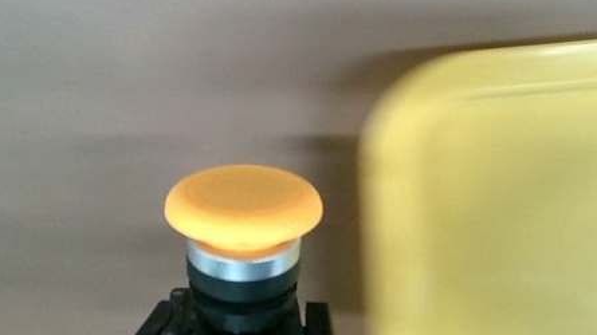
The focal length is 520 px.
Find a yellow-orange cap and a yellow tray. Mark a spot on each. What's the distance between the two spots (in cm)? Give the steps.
Yellow-orange cap: pixel (242, 212), depth ~ 12.5 cm
Yellow tray: pixel (534, 174), depth ~ 20.9 cm
Offset in the image plane ~ 11.2 cm
Depth offset = 20.9 - 12.5 = 8.4 cm
Total distance = sqrt(offset in the image plane**2 + depth offset**2) = sqrt(11.2**2 + 8.4**2) = 14.0 cm
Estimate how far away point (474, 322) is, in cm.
23.2
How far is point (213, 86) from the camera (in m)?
0.199
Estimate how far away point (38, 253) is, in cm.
22.4
